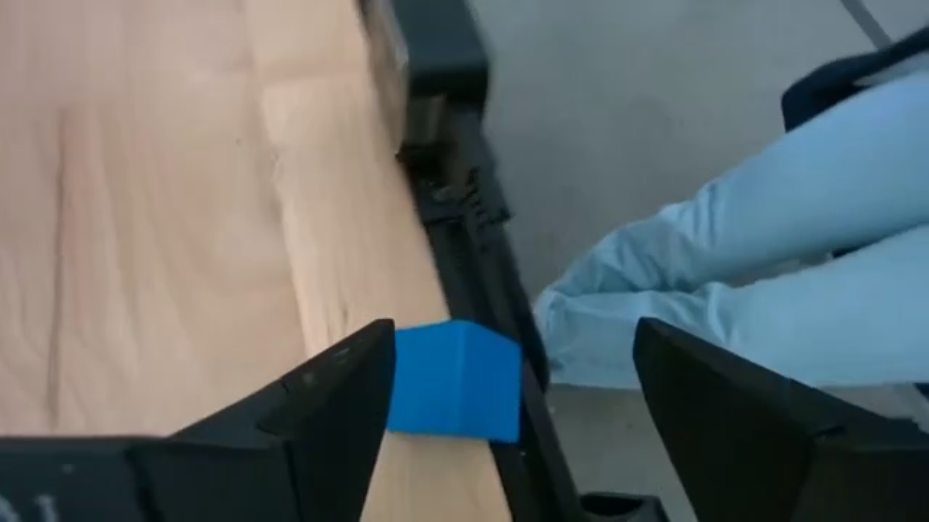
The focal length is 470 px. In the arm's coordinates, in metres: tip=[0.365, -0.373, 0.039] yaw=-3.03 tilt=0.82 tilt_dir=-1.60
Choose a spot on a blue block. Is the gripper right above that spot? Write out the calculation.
Blue block: at (457, 380)
Where the gripper would land: (493, 370)
Gap right in the image: about -0.010 m
Gap up in the image: about -0.004 m
Image right, in the arm's axes = (cos(yaw), sin(yaw)) = (cos(-3.03), sin(-3.03)) = (-0.994, -0.111)
Image up, in the arm's axes = (-sin(yaw), cos(yaw)) = (0.111, -0.994)
Move = gap right * image right + gap up * image up = -0.010 * (-0.994, -0.111) + (-0.004) * (0.111, -0.994) = (0.009, 0.005) m
Target = tip + move = (0.365, -0.373) + (0.009, 0.005) = (0.374, -0.368) m
Distance to move = sqrt(0.009^2 + 0.005^2) = 0.010 m
Lined up (within 0.02 m)? 0.010 < 0.02, so yes
